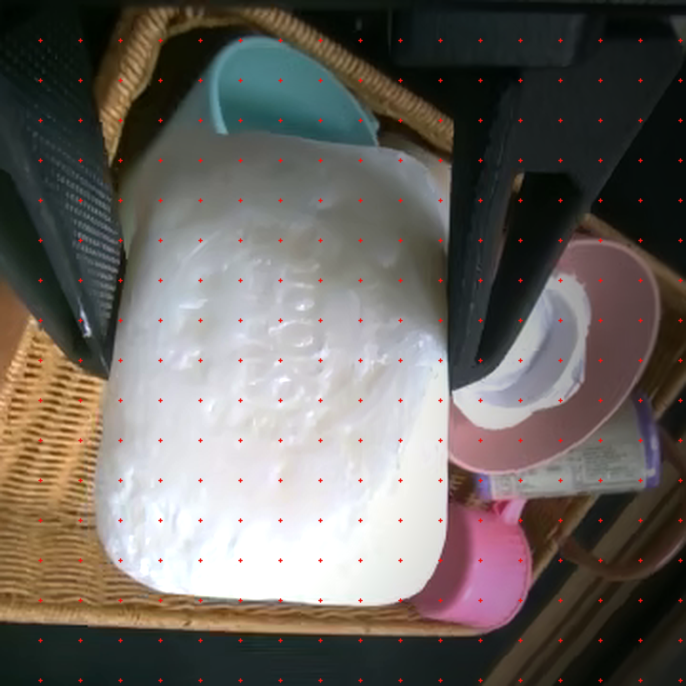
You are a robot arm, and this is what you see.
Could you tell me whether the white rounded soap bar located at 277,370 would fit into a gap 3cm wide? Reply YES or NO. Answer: NO
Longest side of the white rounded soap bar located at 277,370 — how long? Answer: approx. 9.2cm
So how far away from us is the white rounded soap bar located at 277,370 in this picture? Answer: approx. 11.3cm
